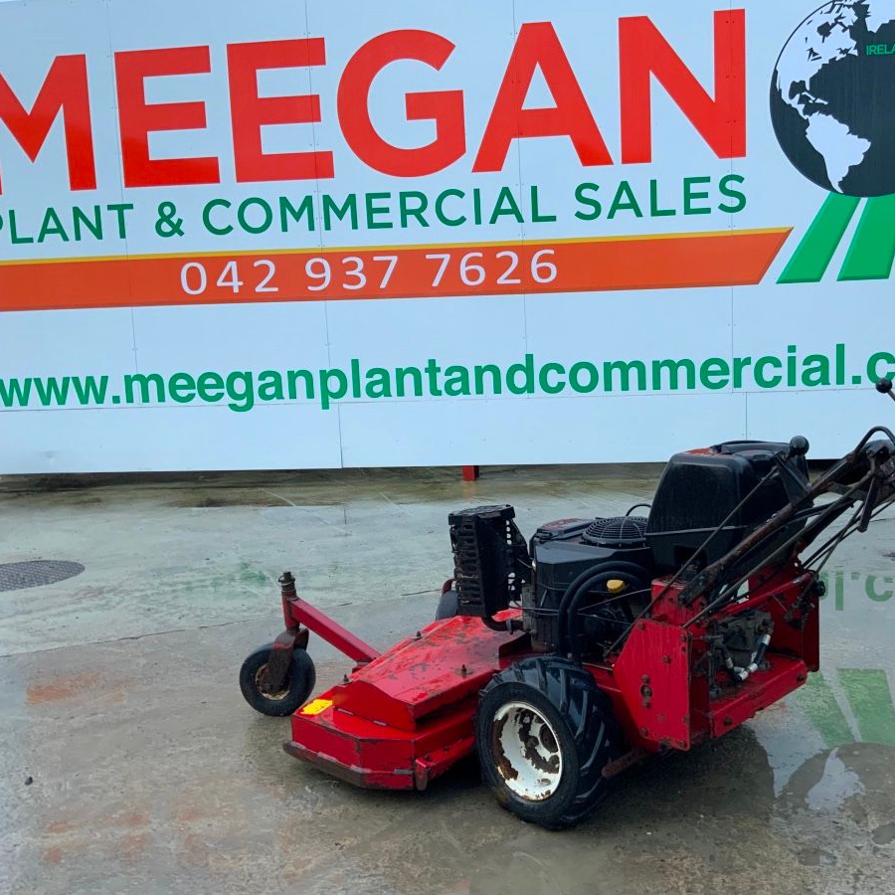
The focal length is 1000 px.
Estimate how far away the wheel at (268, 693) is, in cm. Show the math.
Endpoints: (238, 680), (315, 680)
Real size ≈ 24.1 cm
Size in the image = 315 − 238 = 77 px
Depth = focal length × real size ÷ size in the image = 1000 × 24.1 ÷ 77 = 313.0 cm
